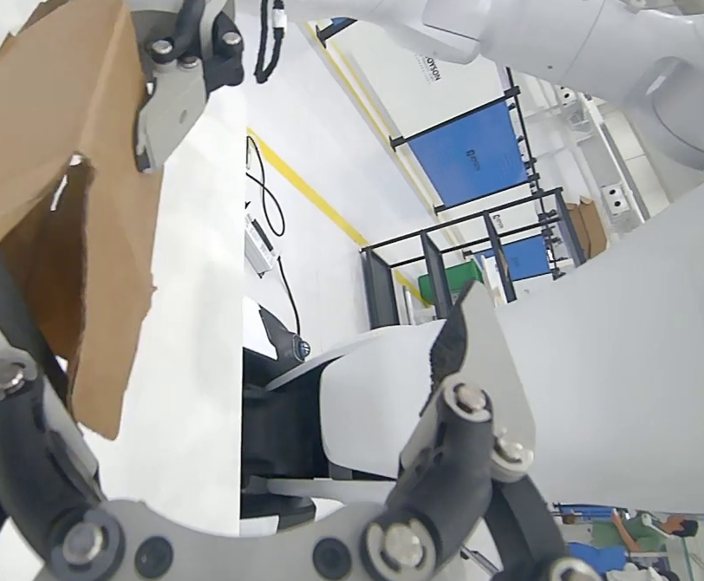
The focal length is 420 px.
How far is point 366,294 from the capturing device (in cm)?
257.0

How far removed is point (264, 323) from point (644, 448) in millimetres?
711

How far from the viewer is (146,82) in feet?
0.478

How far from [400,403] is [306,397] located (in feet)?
1.128

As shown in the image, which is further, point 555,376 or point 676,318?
point 555,376

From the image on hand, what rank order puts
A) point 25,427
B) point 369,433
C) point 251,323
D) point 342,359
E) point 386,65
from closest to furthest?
1. point 25,427
2. point 369,433
3. point 342,359
4. point 251,323
5. point 386,65

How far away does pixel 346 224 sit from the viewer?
2569 mm

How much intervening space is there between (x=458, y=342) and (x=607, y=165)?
18.099 ft

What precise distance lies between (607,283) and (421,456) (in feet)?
1.314

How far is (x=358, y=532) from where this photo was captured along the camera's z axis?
0.064 meters

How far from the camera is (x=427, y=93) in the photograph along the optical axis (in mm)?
3787

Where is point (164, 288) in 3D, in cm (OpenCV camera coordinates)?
(-17.3, -0.1, 36.3)

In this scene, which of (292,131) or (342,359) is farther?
(292,131)

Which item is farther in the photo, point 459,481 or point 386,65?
point 386,65

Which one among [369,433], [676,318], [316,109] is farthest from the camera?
[316,109]

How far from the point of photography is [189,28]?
5.91 inches

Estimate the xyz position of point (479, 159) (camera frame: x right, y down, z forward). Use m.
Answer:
(1.190, -1.243, 4.238)

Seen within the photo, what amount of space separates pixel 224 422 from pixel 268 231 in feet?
4.673

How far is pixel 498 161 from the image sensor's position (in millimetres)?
4268

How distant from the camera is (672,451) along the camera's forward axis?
0.356 meters

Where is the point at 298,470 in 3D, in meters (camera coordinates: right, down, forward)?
(-0.101, 0.346, 0.814)

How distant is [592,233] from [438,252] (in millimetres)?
750

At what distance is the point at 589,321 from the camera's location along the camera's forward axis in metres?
0.429
